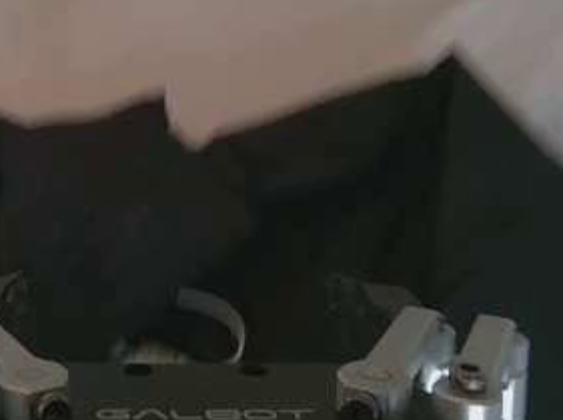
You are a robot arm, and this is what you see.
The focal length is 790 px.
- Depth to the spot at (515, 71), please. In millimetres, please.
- 438 mm, roughly.
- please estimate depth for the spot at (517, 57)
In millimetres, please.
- Depth: 444 mm.
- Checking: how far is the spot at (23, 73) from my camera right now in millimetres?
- I'd estimate 643 mm.
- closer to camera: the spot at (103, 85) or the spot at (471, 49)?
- It looks like the spot at (471, 49) is nearer.
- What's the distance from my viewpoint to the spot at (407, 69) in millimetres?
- Maybe 468 mm.
